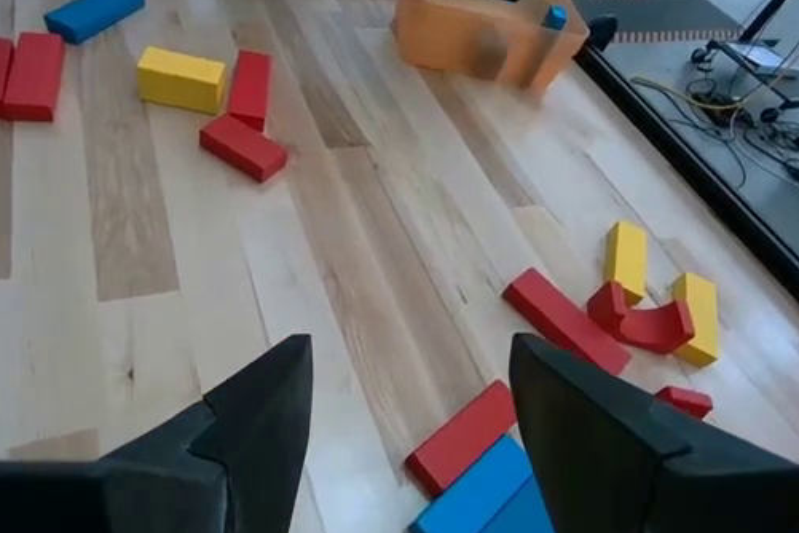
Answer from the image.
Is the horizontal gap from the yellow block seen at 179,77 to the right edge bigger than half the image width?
Yes

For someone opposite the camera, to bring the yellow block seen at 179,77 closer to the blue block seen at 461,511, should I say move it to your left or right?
Left

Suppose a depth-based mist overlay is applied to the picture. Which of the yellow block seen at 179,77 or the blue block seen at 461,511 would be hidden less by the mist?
The blue block

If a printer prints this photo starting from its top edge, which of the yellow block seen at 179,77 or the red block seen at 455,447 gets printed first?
The yellow block

